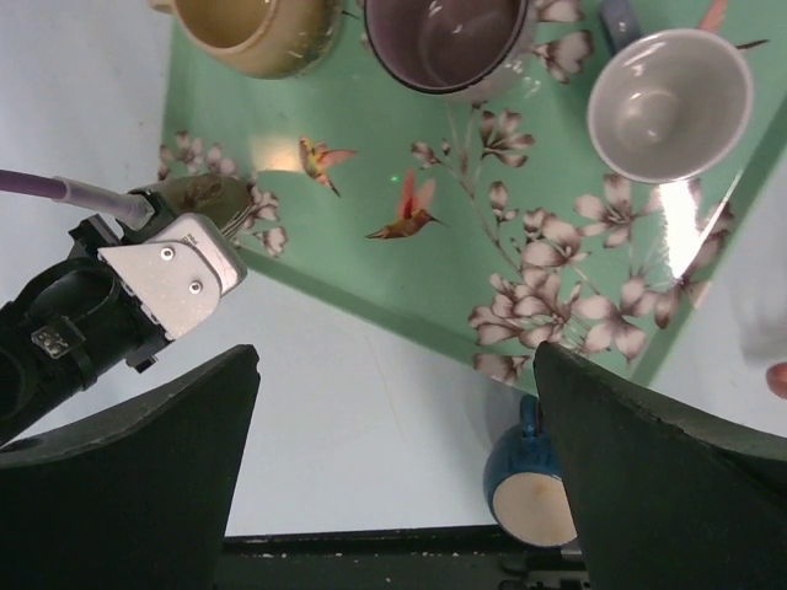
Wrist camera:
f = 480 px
Prompt: Is the tan mug near (263, 37) on the gripper's right or left side?
Response: left

Prompt: Estimate how much forward motion is left before the fingertips come level with the green floral tray near (547, 248).
Response: 164 millimetres

Prompt: how much further forward from the fingertips to the tan mug near (263, 37)
Response: 222 millimetres

Prompt: Does the green floral tray near (547, 248) lie left or right of the jaws?
Response: right

